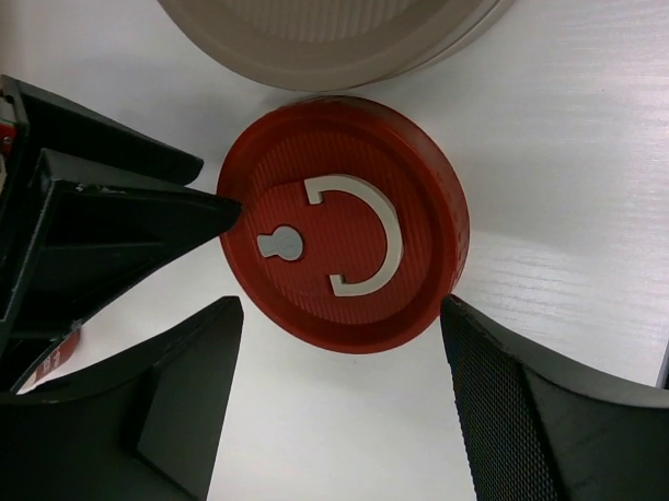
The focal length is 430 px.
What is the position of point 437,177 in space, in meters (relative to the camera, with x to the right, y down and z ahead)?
(0.037, -0.026, 0.154)

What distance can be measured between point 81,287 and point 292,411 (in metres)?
0.156

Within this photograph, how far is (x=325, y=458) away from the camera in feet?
0.894

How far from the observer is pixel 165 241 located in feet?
0.556

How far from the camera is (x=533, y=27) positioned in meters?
0.137

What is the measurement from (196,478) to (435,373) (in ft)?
0.438

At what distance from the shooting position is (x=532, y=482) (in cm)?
7.7

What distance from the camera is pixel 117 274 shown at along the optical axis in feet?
0.541

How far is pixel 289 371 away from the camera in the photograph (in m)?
0.254

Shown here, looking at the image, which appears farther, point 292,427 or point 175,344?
point 292,427

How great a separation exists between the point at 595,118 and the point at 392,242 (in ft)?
0.267

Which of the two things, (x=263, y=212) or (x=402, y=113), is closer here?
(x=402, y=113)

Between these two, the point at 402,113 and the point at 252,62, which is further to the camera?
the point at 402,113

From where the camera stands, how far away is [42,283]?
147mm

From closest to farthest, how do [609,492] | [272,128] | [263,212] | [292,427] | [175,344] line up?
[609,492] → [175,344] → [272,128] → [263,212] → [292,427]

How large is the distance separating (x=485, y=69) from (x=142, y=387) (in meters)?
0.143

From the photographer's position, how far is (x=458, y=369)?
0.414 ft

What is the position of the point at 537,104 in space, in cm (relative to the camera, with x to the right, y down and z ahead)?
(7.0, -5.0, 14.6)

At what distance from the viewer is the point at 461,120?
158 millimetres

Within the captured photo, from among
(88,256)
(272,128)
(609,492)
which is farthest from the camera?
(272,128)

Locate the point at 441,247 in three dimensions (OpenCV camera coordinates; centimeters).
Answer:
(4.1, -0.1, 16.4)

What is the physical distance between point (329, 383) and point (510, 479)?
0.164 meters
